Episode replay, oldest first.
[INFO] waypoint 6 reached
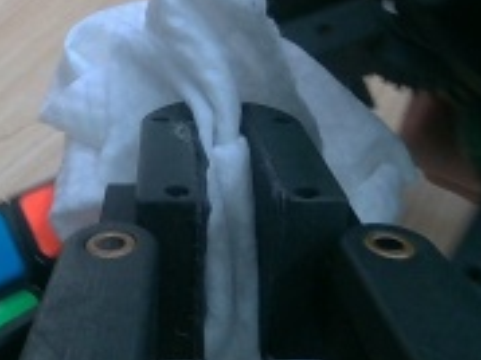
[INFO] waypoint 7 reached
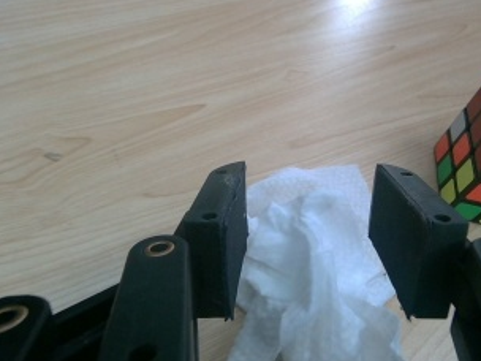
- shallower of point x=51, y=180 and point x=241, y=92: point x=51, y=180
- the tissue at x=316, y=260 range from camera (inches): 6.3
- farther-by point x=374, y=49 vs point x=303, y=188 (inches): 3.3
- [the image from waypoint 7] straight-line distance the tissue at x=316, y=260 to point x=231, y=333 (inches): 2.0
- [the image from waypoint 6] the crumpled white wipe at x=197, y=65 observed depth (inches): 3.8
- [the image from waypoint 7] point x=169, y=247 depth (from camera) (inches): 2.8
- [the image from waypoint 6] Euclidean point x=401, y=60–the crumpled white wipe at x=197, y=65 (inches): 1.9
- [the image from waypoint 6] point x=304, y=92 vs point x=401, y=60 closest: point x=304, y=92
